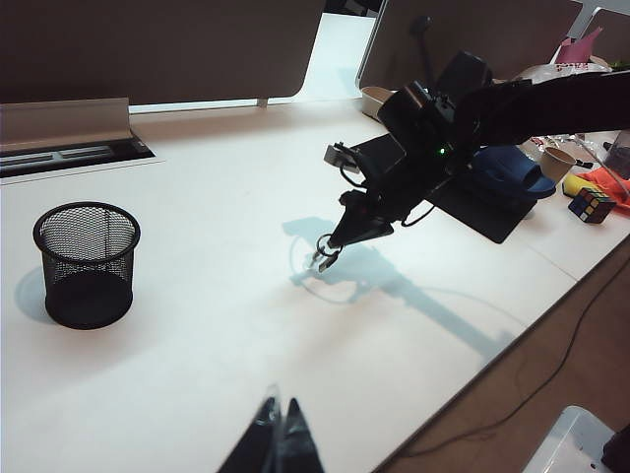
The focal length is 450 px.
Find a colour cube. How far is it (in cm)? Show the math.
Position in the image: (592, 204)
Endpoints: (578, 194), (605, 216)
Size in the image = √((605 - 578)² + (216 - 194)²) = 35 px
Actual size ≈ 7.5 cm
Depth = focal length · actual size / size in the image = 450 · 7.5 / 35 = 96.4 cm
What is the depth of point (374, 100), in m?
1.122
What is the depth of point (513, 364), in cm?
143.3
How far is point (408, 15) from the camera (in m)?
1.121
